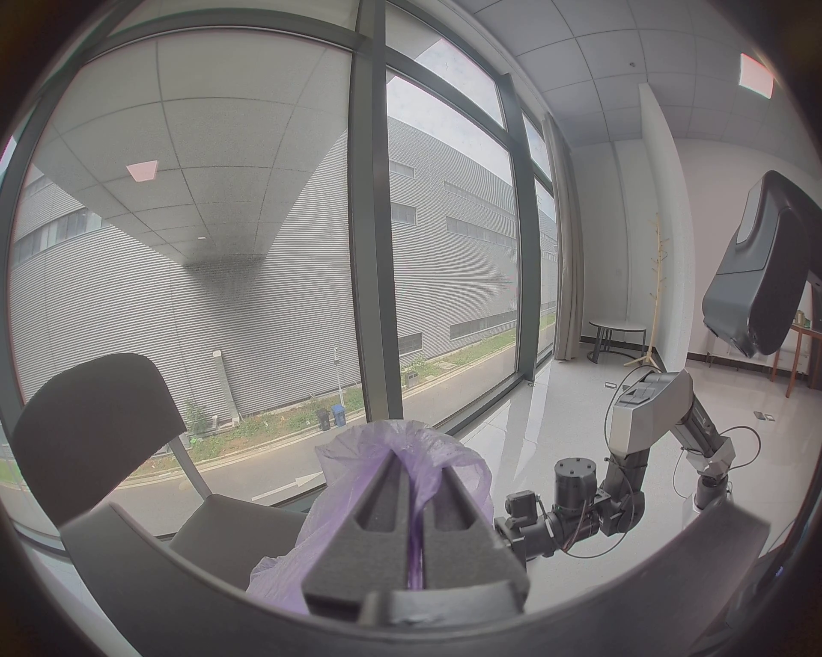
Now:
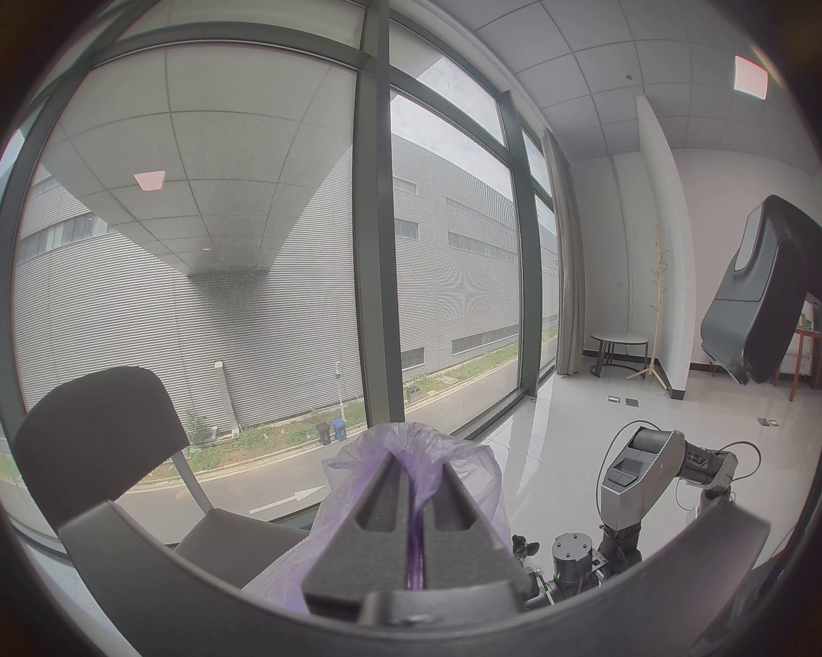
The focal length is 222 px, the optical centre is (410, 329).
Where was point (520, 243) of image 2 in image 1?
[519, 228]
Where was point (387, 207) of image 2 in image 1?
[383, 191]
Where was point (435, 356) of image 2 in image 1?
[431, 342]
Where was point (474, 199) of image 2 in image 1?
[472, 183]
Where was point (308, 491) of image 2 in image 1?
[309, 476]
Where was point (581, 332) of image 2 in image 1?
[579, 318]
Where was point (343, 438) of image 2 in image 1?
[342, 424]
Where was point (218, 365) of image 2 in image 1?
[217, 354]
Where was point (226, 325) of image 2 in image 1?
[223, 314]
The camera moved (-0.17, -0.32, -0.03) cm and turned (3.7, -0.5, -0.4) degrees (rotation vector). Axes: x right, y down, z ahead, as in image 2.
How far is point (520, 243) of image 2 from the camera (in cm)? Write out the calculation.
Match in image 1: (519, 228)
Lens distortion: too large to triangulate
Depth ≈ 170.7 cm
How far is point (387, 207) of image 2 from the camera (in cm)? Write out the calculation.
Match in image 1: (383, 191)
Lens distortion: too large to triangulate
Depth ≈ 68.7 cm
